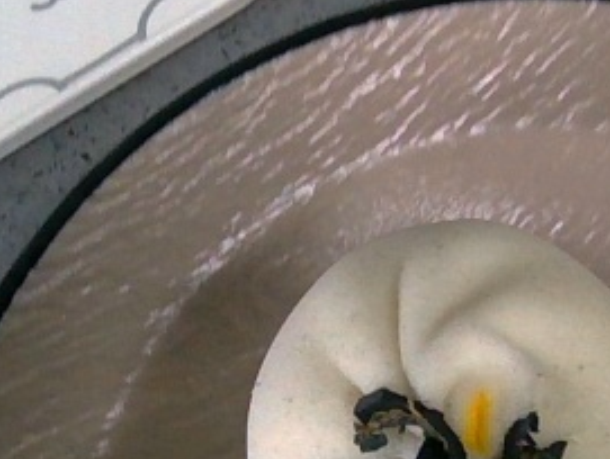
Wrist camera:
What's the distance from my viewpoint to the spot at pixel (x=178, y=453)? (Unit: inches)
That's 7.0 in.
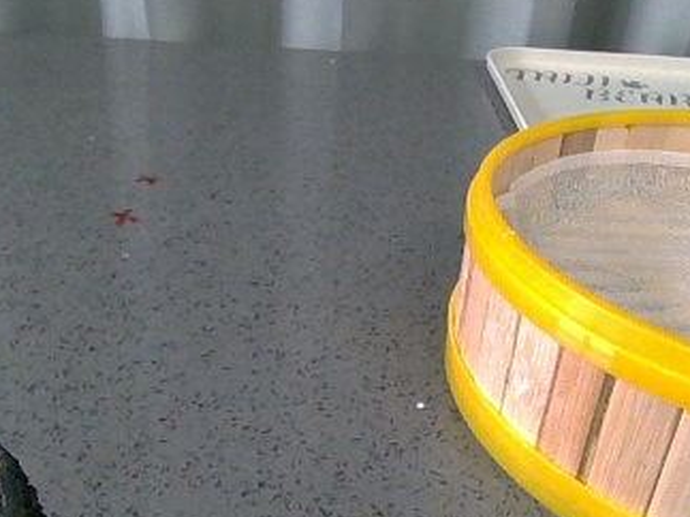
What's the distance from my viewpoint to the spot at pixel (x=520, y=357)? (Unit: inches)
That's 9.6 in.
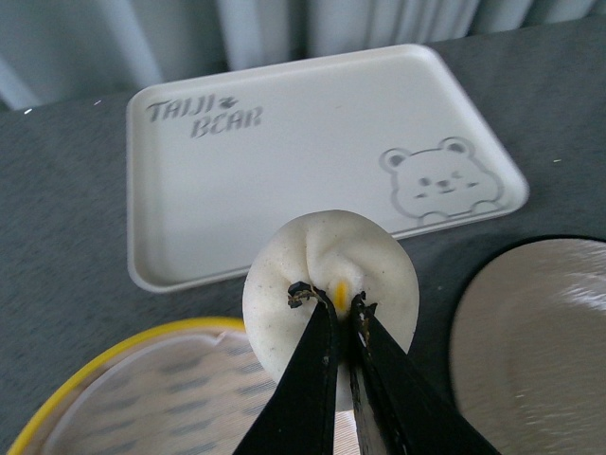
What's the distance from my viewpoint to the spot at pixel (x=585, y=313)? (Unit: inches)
That's 11.5 in.
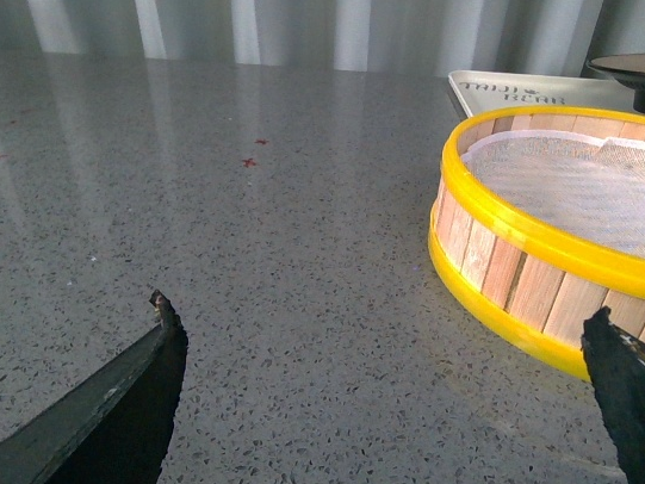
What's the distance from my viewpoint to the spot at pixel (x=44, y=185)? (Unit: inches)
That's 14.6 in.
